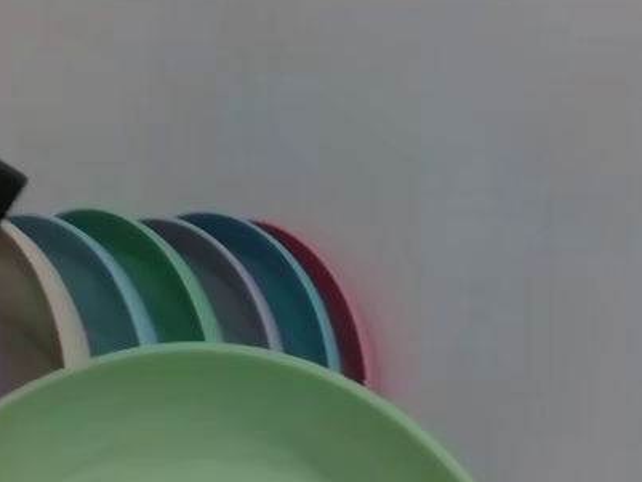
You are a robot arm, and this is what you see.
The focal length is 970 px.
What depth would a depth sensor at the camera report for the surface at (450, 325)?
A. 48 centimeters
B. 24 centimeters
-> A
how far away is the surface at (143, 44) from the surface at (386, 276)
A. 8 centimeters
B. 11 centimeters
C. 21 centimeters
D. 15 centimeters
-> C
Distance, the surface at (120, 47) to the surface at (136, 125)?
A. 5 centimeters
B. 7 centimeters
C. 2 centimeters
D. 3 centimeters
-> A
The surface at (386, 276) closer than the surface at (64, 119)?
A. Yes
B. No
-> A
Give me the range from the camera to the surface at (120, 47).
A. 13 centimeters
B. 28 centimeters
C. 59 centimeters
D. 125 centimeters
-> C
